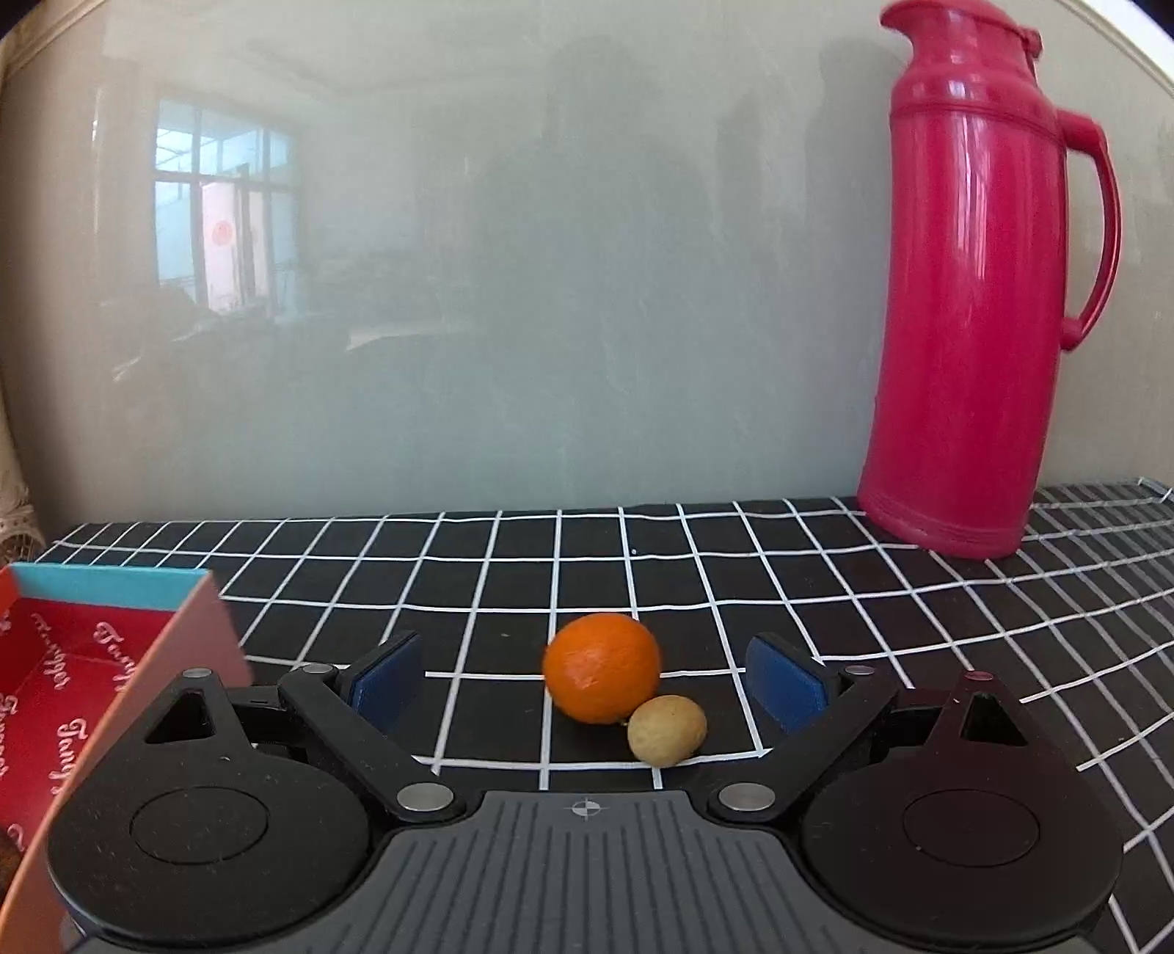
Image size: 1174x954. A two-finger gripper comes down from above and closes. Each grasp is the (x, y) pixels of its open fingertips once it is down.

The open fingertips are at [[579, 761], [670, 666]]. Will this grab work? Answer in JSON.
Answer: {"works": true}

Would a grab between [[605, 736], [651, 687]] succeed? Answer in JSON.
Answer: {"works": false, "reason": "too_narrow"}

